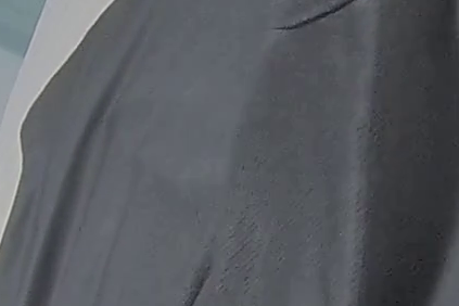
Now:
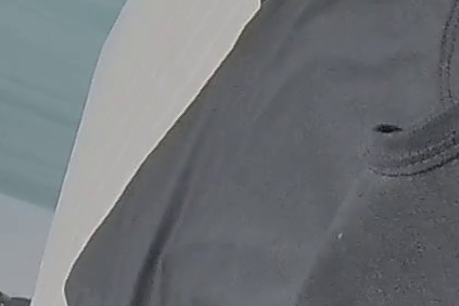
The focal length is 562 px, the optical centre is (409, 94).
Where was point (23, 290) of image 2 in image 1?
out of view
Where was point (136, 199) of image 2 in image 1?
[95, 47]
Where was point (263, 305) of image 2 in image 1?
[196, 172]
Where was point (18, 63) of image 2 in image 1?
out of view
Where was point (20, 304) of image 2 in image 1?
out of view
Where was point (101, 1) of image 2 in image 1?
out of view
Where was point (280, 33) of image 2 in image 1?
out of view
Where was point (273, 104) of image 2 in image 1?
out of view
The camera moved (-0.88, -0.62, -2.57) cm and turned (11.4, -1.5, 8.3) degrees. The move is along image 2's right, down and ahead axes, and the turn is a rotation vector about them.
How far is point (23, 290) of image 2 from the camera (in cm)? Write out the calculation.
In image 1: out of view, so can't triangulate
Estimated depth: about 220.8 cm
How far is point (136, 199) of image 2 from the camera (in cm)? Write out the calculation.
In image 1: (95, 47)
Lens distortion: too large to triangulate
Estimated depth: about 48.8 cm
